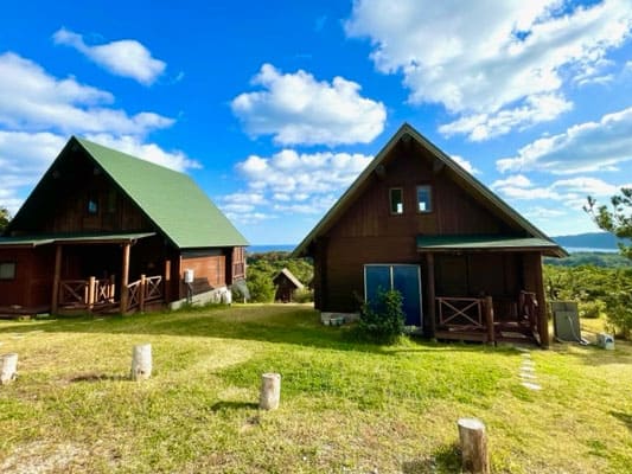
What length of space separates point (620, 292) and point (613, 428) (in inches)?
384

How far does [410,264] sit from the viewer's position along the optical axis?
10784 millimetres

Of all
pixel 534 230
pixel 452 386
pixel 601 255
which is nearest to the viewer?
pixel 452 386

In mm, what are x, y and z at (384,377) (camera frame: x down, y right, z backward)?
(2731, 1337, -6240)

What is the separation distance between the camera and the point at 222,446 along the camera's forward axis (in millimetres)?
4036

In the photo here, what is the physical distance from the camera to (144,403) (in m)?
5.17

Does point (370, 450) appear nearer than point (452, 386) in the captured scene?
Yes

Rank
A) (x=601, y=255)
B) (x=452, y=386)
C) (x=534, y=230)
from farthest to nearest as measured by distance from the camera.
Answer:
(x=601, y=255) → (x=534, y=230) → (x=452, y=386)

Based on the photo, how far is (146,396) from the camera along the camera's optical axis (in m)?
5.42

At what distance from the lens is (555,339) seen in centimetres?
967

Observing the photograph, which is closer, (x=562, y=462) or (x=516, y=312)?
(x=562, y=462)

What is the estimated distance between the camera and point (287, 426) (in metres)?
4.49

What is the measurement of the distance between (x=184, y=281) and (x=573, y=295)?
62.6ft

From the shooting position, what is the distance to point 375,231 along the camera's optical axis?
11264mm

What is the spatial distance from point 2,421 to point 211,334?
5.24m

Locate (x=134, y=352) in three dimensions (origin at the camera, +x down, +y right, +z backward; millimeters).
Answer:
(2199, -3449, -6187)

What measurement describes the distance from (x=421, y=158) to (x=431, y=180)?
0.87m

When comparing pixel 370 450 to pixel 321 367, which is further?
pixel 321 367

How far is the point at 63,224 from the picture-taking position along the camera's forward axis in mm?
15507

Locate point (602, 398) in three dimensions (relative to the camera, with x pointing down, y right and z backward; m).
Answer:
(2.81, 4.99, -5.52)

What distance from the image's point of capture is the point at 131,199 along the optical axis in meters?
13.5

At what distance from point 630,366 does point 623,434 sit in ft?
13.9

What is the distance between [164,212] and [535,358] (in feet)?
49.3
